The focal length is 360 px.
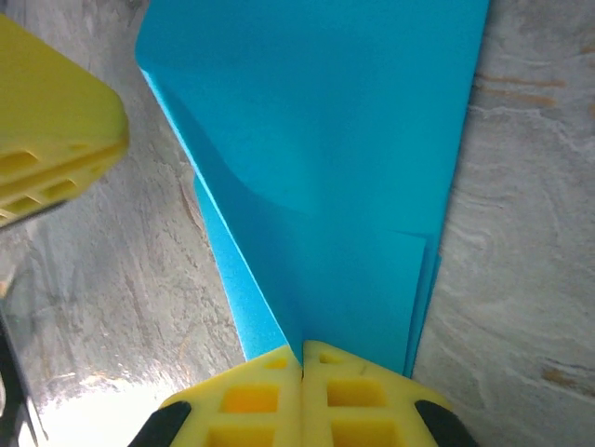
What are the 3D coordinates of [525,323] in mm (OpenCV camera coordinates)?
(44, 19, 69)

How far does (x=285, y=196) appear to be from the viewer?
97 mm

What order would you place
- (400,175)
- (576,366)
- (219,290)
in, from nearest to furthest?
(576,366) → (400,175) → (219,290)

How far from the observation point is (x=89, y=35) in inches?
9.64

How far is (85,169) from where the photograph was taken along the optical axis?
0.112 m

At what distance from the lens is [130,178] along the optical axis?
7.22 inches

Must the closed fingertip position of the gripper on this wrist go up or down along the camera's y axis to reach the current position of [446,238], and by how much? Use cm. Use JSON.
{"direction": "up", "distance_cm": 3.2}

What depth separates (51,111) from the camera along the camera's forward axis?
0.092 m

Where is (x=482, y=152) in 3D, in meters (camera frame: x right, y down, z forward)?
(0.039, -0.015, 0.077)

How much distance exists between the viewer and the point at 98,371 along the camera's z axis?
0.618 ft

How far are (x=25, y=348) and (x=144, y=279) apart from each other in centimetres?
18.9

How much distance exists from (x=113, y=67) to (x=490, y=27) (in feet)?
0.681

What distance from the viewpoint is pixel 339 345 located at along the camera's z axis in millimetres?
90

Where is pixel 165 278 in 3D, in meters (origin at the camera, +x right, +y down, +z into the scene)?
(-0.057, 0.023, 0.154)

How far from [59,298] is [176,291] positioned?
0.460ft

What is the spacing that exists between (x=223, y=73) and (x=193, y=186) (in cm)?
5.9

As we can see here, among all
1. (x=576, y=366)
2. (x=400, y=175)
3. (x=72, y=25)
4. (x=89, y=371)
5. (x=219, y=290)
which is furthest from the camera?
(x=72, y=25)

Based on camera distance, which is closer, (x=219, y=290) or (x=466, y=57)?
(x=466, y=57)

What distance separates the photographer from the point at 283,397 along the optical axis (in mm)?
66

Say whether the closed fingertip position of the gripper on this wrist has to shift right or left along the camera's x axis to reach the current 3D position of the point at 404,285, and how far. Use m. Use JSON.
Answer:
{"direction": "right", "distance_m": 0.023}

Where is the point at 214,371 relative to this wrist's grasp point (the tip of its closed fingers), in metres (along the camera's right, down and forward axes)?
(-0.031, 0.016, 0.034)

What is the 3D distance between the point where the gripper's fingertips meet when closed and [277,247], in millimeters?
30

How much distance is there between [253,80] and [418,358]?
0.264 ft

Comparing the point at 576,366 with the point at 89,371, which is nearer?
the point at 576,366

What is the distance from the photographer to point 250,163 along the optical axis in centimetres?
10.0

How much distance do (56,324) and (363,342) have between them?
0.231 metres

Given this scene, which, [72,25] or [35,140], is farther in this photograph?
[72,25]
